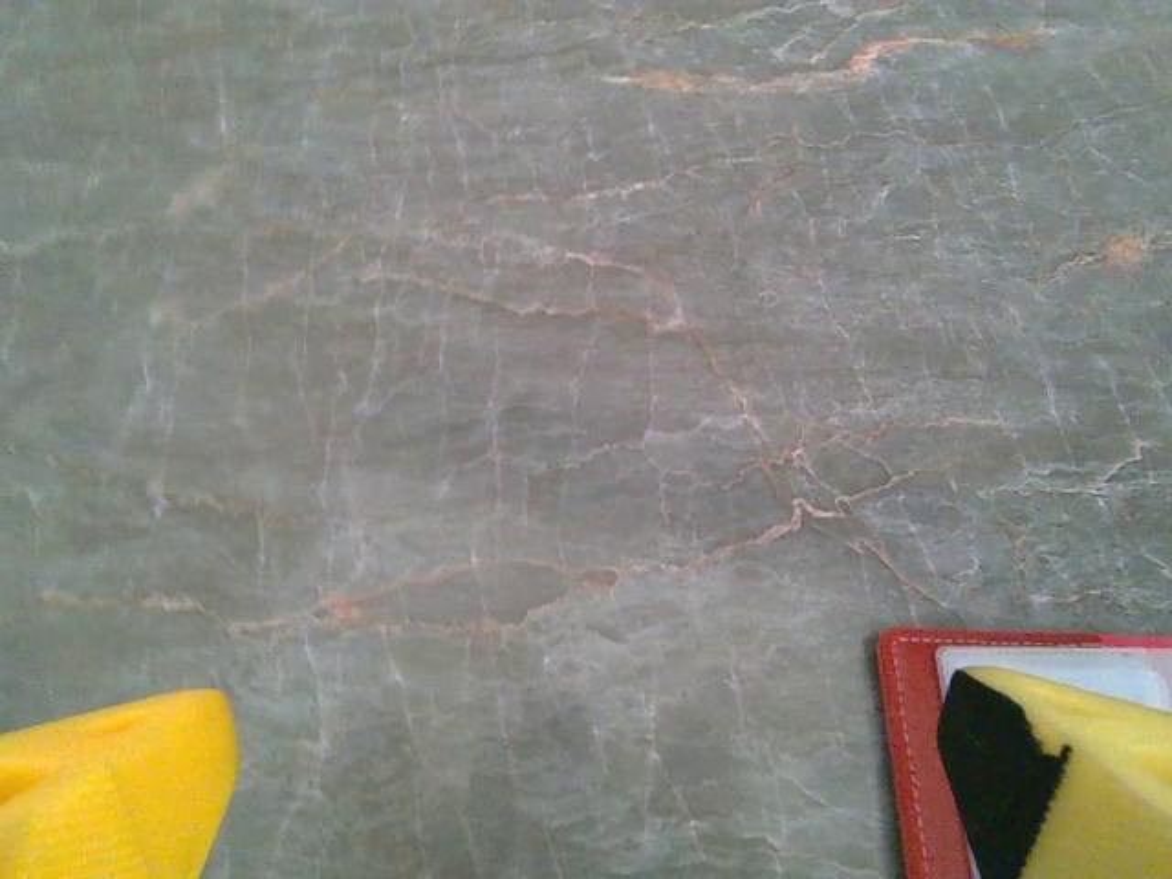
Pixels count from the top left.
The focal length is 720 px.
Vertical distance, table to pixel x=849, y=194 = 0 centimetres
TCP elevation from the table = 9 centimetres
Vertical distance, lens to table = 19 centimetres
